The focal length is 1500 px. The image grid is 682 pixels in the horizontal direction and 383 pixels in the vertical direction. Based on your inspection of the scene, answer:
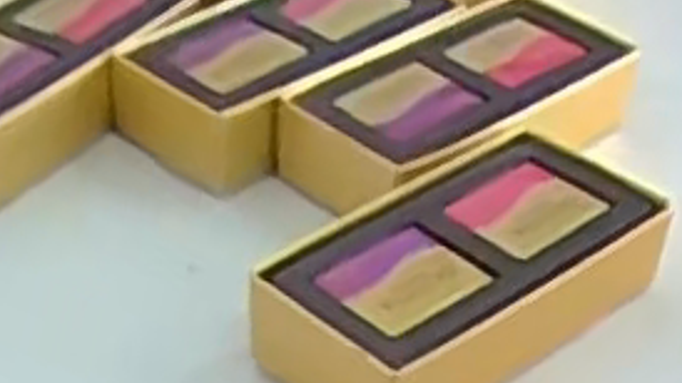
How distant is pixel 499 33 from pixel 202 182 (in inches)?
4.46

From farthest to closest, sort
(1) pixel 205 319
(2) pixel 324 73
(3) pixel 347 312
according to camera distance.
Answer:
(2) pixel 324 73, (1) pixel 205 319, (3) pixel 347 312

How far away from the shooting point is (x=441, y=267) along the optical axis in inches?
16.22

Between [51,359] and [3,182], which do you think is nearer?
[51,359]

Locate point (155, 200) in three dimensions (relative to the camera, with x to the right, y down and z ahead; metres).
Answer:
(-0.060, 0.003, 0.482)

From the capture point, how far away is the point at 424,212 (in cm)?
42.9

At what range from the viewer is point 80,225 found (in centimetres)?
46.1

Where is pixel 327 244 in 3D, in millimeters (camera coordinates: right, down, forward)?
(-4, 15, 417)

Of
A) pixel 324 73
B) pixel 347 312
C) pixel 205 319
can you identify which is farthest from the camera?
pixel 324 73

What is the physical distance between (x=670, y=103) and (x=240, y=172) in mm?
529

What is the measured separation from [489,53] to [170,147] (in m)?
0.111

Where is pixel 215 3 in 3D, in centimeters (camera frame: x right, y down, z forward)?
(-4.4, -6.6, 52.8)

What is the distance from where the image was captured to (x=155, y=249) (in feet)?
1.509

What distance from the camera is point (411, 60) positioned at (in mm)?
497

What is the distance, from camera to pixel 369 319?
395 millimetres

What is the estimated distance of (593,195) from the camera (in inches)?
17.42

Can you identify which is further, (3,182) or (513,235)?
(3,182)

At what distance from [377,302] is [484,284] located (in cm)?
3.1

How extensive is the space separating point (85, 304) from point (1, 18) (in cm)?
12.1

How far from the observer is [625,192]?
44.3 cm

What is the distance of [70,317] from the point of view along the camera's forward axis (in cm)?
42.9

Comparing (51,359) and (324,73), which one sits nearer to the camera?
(51,359)

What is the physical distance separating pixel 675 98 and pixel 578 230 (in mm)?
555
